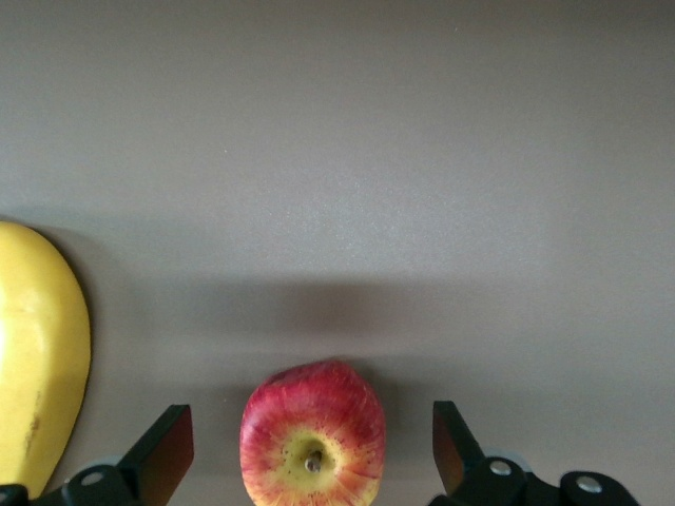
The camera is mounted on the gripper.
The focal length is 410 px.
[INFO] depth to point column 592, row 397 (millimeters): 223
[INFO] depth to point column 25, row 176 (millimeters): 227
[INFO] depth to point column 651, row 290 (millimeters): 223
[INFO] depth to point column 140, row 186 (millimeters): 227
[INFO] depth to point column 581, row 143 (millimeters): 222
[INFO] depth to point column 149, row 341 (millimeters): 226
